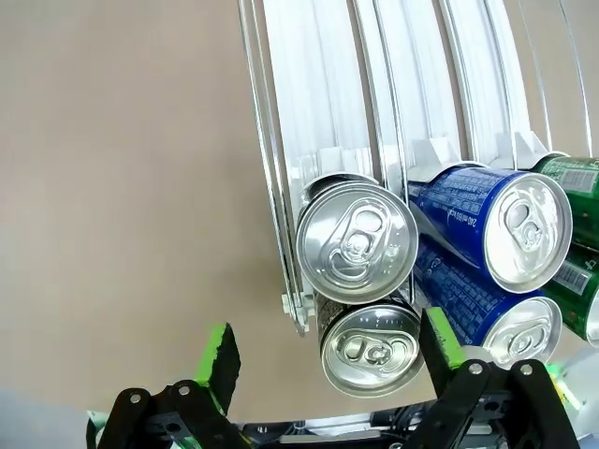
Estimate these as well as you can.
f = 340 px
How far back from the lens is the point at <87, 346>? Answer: around 29.8 centimetres
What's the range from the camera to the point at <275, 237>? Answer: around 27.0 centimetres
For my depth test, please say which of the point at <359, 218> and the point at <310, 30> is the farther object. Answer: the point at <310, 30>
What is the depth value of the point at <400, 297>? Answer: around 15.8 centimetres
